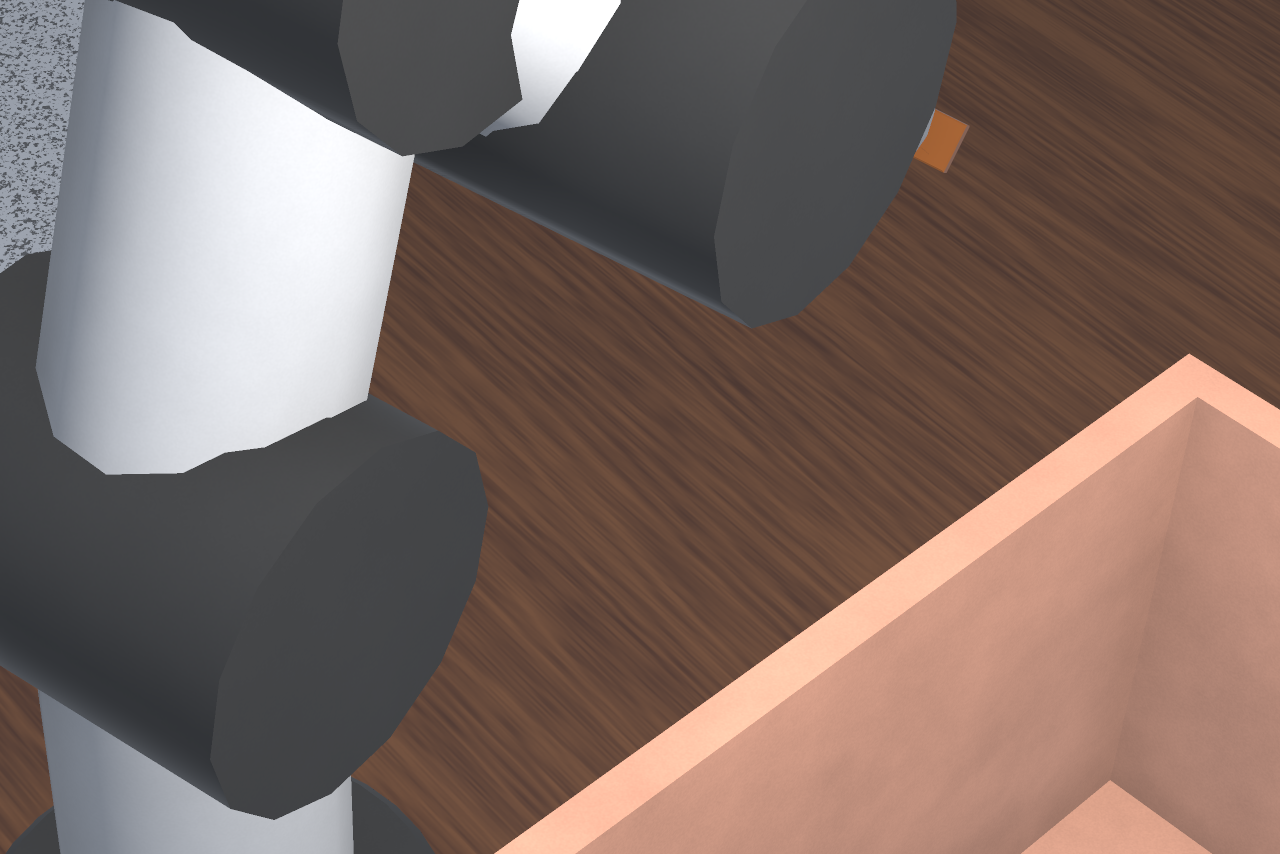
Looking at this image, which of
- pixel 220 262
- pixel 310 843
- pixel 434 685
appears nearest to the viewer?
pixel 220 262

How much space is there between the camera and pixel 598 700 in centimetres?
98.8

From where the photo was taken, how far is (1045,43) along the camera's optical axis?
127.4 centimetres

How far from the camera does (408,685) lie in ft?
2.55

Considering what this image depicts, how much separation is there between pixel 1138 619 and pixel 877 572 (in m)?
0.14

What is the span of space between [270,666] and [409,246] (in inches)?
18.23

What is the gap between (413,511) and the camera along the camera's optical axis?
2.420 feet

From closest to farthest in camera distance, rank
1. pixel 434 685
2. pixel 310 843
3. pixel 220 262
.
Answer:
pixel 220 262 < pixel 310 843 < pixel 434 685

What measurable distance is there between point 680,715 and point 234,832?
9.19 inches

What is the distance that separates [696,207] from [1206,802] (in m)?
0.34

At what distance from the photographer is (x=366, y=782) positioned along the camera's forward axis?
3.142 ft

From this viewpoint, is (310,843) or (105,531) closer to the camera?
(105,531)

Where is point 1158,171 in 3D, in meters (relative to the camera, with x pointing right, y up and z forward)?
(0.210, 0.103, 1.212)

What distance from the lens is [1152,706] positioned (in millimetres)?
935

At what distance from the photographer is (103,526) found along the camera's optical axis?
27.89 inches

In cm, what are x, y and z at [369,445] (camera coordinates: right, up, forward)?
(-6.4, -0.4, 71.0)

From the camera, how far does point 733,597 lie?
1.02 meters

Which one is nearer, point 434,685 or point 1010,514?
point 1010,514

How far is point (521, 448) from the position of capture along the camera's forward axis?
1075 mm

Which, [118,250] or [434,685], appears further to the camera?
[434,685]

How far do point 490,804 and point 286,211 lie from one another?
0.32 meters

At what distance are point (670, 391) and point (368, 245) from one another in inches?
16.16

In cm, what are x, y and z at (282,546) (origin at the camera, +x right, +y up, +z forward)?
(-8.3, -2.8, 69.3)
